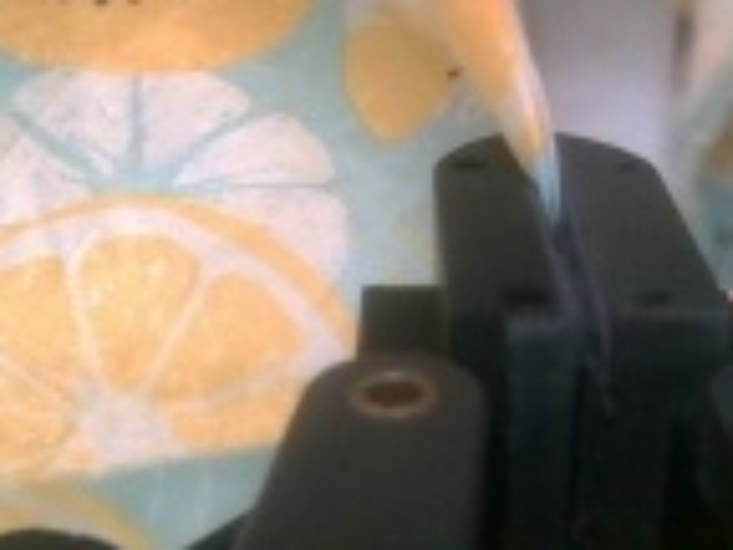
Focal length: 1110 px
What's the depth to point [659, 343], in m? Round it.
0.09
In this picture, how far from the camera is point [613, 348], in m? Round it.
0.09
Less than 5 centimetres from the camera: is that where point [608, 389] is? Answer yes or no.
No.
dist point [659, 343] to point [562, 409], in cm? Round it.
1
